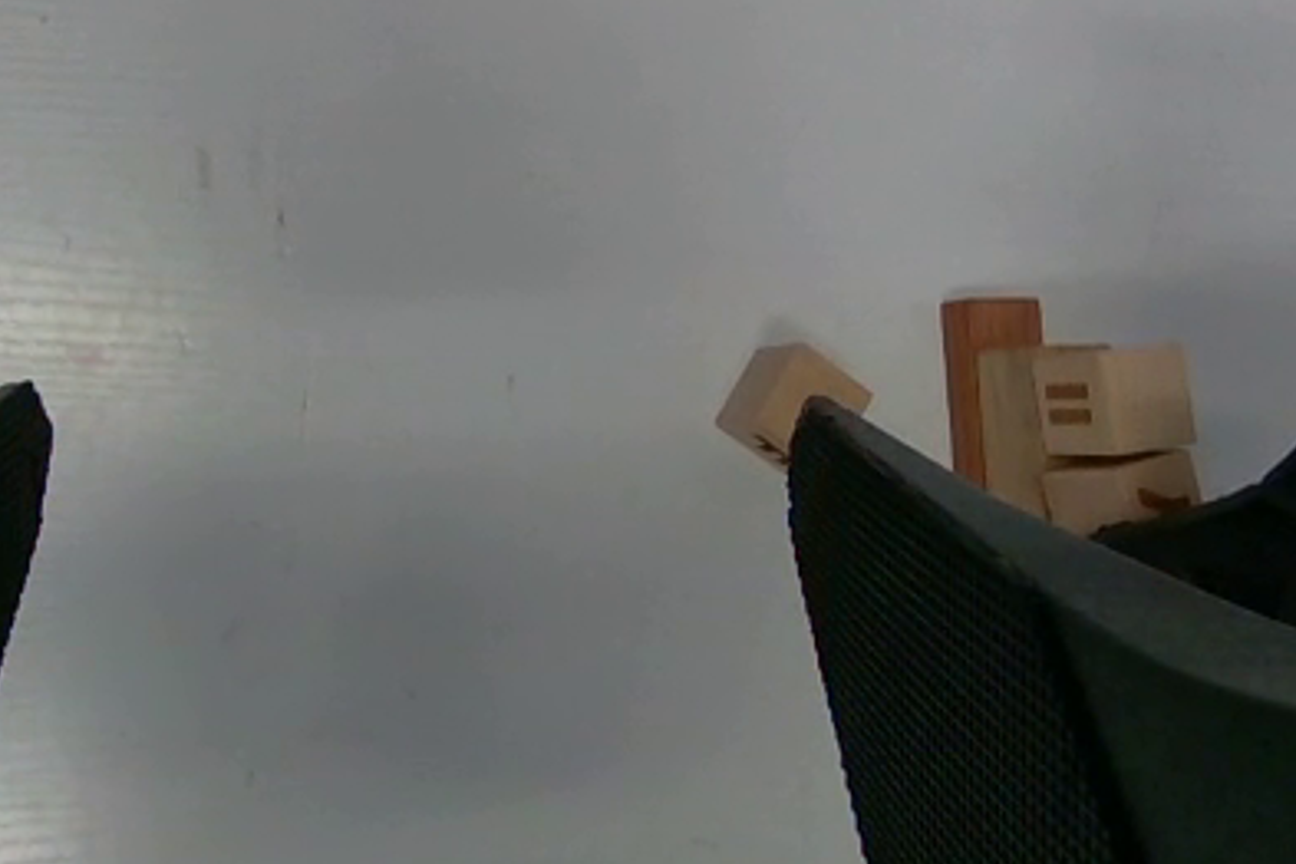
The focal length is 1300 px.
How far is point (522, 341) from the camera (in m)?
0.406
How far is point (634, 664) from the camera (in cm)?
40.2
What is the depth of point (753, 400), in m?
0.402
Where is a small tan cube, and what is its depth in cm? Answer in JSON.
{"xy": [763, 413], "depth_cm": 39.3}
